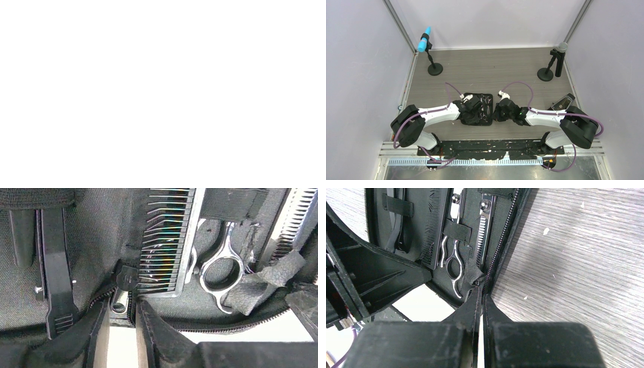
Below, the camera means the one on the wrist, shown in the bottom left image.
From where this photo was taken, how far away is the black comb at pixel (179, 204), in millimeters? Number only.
114
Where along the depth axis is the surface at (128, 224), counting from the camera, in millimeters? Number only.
117
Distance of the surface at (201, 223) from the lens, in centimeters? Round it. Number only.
13
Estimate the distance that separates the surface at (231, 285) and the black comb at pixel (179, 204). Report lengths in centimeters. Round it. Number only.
6
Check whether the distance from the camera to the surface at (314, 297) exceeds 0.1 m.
Yes
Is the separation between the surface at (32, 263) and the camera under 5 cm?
No
